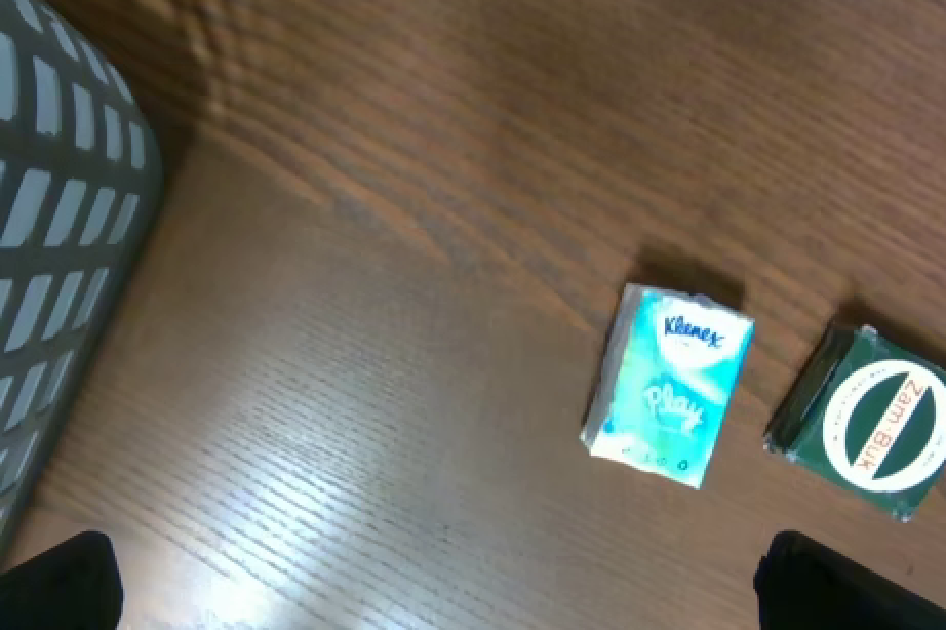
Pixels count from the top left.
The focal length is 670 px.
How far are the gripper fingertips from the dark green box located at 875,415, in millimetres?

approx. 260 mm

How far ahead along the tool axis is the small teal packet located at 680,337 from the TCP, in millimetres?

approx. 175 mm

What's the left-right separation from the fingertips to the small teal packet located at 680,337, in millimetres?

102 mm to the right

